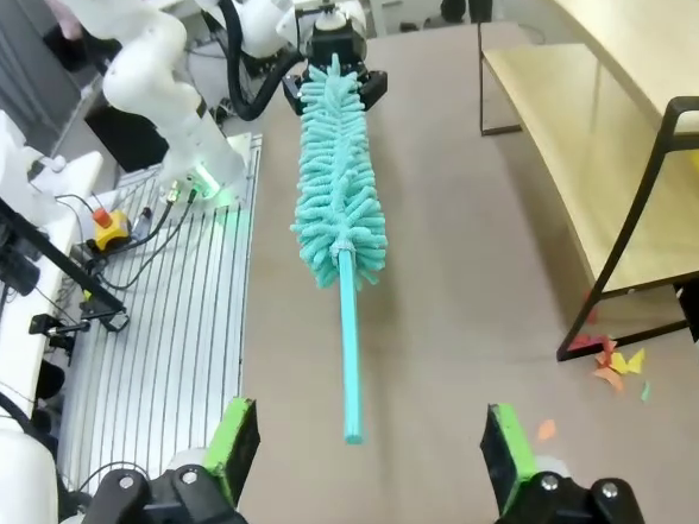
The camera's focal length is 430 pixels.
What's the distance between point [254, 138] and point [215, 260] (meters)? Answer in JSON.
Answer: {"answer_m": 0.362}
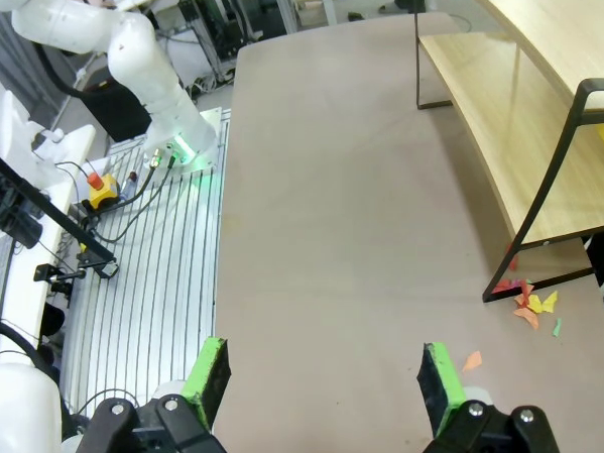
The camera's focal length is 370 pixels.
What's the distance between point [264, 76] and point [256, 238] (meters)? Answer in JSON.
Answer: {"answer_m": 0.458}
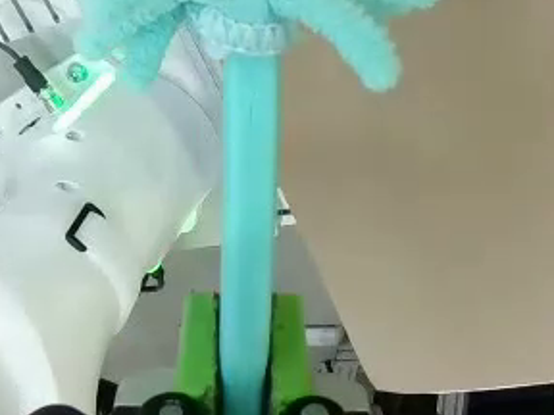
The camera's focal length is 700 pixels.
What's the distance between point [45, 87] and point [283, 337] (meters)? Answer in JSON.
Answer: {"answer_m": 0.421}
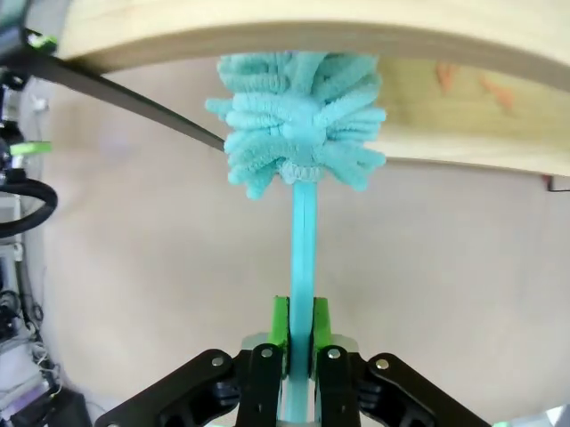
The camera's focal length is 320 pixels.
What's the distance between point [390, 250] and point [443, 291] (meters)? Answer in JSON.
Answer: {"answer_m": 0.096}
